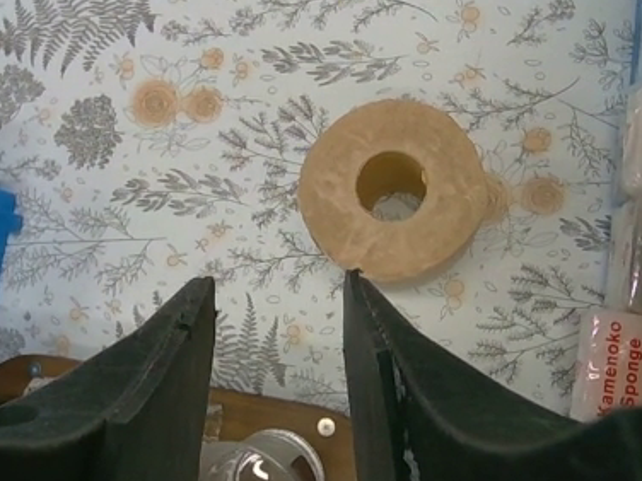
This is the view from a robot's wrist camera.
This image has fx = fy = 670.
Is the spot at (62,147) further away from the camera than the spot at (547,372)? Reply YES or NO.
YES.
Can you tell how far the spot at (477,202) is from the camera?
~37.0 centimeters.
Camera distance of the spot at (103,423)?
~6.8 centimeters.
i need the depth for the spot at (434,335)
~47.0 centimeters.
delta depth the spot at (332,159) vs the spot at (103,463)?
~32.6 centimeters.
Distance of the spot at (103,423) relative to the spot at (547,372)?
~42.9 centimeters.
